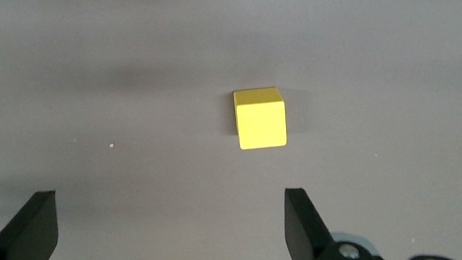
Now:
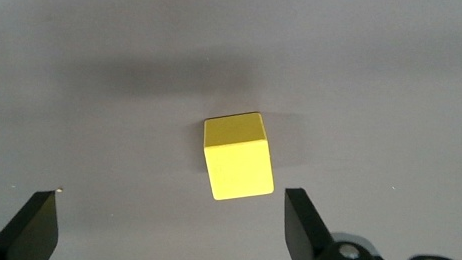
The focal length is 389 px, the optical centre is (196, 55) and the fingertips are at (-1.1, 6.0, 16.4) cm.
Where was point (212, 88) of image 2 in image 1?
[241, 66]
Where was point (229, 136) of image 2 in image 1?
[254, 99]
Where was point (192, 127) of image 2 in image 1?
[223, 97]
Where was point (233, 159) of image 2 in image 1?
[257, 116]
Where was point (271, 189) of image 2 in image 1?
[284, 142]
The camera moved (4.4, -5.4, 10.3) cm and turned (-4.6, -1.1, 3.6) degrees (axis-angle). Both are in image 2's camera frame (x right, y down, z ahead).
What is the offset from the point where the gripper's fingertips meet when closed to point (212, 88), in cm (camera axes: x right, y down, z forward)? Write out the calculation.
In image 1: (241, 66)
Lens distortion: small
Corrected for the turn = (241, 66) rotated by (4.6, 1.1, -3.6) degrees = (248, 32)
Disparity in y = 32 - 88 = -56 px
Pixels from centre = 32 - 55 = -23 px
Depth = (focal length · move down - pixels from centre · move ahead) / disparity = (389 · (-5.4) - (-23) · 10.3) / (-56) = (-2100.6 - (-236.9)) / (-56) = -1863.7 / (-56) = 33.3 cm
Right of the camera = (x - centre x) · depth / focal length = (212 - 196) · 33.3 / 389 = 1.4 cm
Down from the camera = (y - centre y) · depth / focal length = (88 - 55) · 33.3 / 389 = 2.8 cm
From the fingertips = (right, down, depth) - fingertips = (1.4, 2.8, 33.3) - (-1.1, 6.0, 16.4) = (2.5, -3.2, 16.9) cm
If I closed now, would that point be between the fingertips? no
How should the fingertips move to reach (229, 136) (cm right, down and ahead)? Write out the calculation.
In image 1: (254, 99)
Lens distortion: small
Corrected for the turn = (254, 99) rotated by (4.6, 1.1, -3.6) degrees = (263, 64)
Disparity in y = 64 - 136 = -72 px
Pixels from centre = 64 - 55 = 9 px
Depth = (focal length · move down - pixels from centre · move ahead) / disparity = (389 · (-5.4) - 9 · 10.3) / (-72) = (-2100.6 - 92.7) / (-72) = -2193.3 / (-72) = 30.5 cm
Right of the camera = (x - centre x) · depth / focal length = (229 - 196) · 30.5 / 389 = 2.6 cm
Down from the camera = (y - centre y) · depth / focal length = (136 - 55) · 30.5 / 389 = 6.4 cm
From the fingertips = (right, down, depth) - fingertips = (2.6, 6.4, 30.5) - (-1.1, 6.0, 16.4) = (3.7, 0.4, 14.1) cm
If I closed now, would that point be between the fingertips? no
